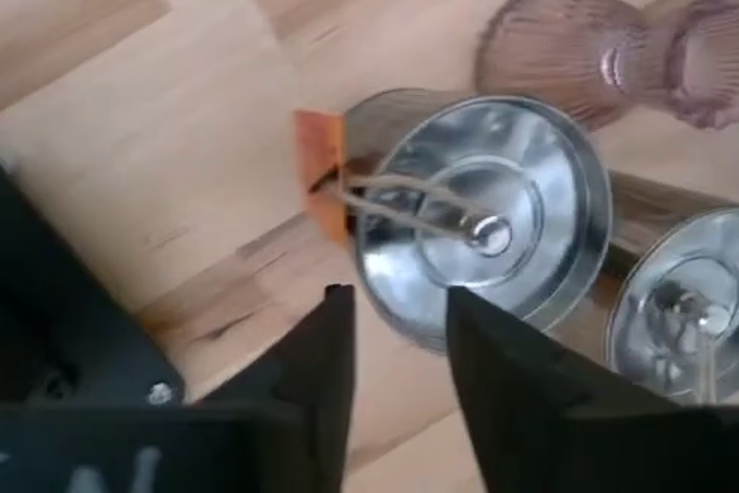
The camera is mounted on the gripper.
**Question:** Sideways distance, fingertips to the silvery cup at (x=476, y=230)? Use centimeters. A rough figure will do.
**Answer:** 2 cm right

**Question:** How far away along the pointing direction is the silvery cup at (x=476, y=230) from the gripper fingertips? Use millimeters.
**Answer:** 31 mm

